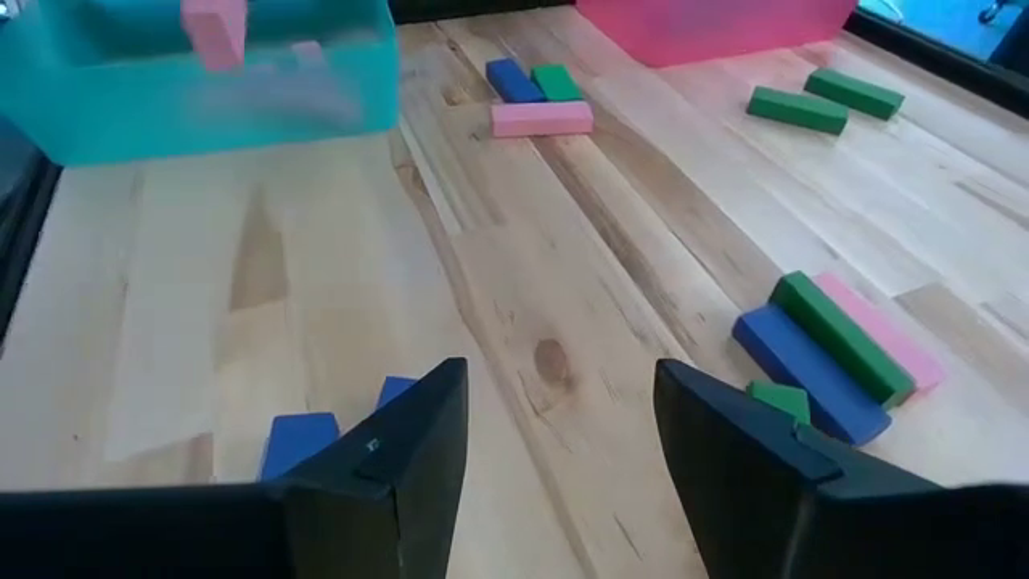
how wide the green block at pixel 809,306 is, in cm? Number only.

2

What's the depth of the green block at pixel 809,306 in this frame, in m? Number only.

0.25

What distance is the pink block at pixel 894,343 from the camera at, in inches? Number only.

10

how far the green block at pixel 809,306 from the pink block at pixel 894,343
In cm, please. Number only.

4

